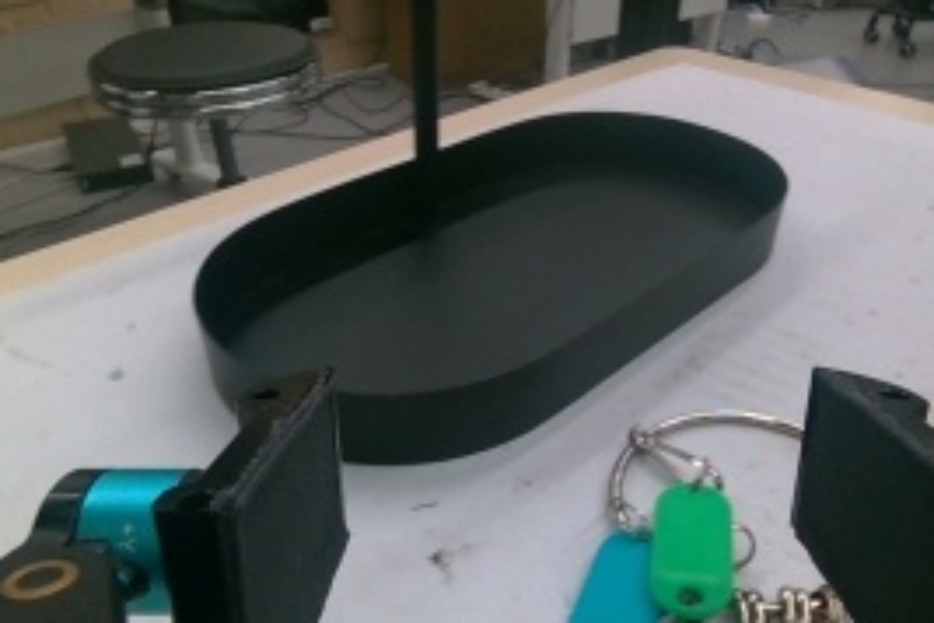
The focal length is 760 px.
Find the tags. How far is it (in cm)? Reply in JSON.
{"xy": [690, 572], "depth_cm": 20.1}
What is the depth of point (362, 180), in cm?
35.6
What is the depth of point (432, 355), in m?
0.300
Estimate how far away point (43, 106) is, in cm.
158.2
